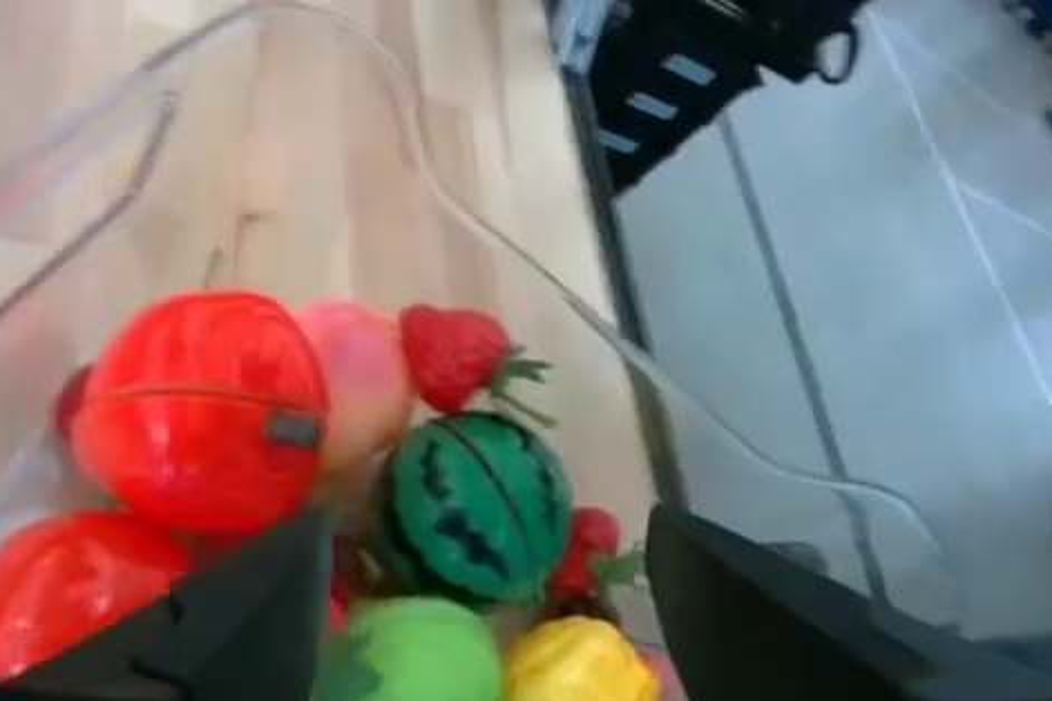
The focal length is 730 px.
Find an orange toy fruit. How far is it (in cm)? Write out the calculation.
Location: (199, 423)
Endpoints: (167, 522), (251, 294)
Apparent span = √((251 − 167)² + (522 − 294)²) = 243 px
Physical span ≈ 5.7 cm
Distance from the camera = focal length × physical span ÷ apparent span = 730 × 5.7 ÷ 243 = 17.1 cm
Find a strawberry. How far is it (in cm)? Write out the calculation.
Location: (467, 360)
Endpoints: (472, 395), (483, 314)
Apparent span = √((483 − 472)² + (395 − 314)²) = 82 px
Physical span ≈ 2.4 cm
Distance from the camera = focal length × physical span ÷ apparent span = 730 × 2.4 ÷ 82 = 21.4 cm
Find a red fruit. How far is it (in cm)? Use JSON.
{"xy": [94, 561], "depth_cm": 15.6}
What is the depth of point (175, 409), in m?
0.156
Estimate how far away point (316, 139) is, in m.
0.300
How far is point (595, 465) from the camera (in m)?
0.310
